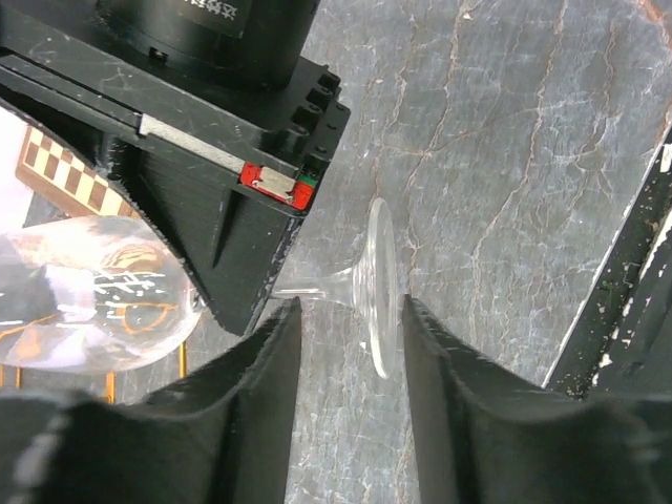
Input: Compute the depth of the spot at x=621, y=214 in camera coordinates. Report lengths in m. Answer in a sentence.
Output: The camera sees the spot at x=621, y=214 at a depth of 0.259 meters.
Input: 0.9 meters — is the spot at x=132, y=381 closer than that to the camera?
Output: yes
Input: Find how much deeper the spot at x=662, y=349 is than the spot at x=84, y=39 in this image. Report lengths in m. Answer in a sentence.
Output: Compared with the spot at x=84, y=39, the spot at x=662, y=349 is farther from the lens by 0.129 meters.
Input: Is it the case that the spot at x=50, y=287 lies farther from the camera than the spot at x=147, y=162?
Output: yes
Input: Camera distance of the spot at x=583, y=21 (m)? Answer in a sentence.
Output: Relative to the camera, the spot at x=583, y=21 sits at a depth of 0.281 meters.
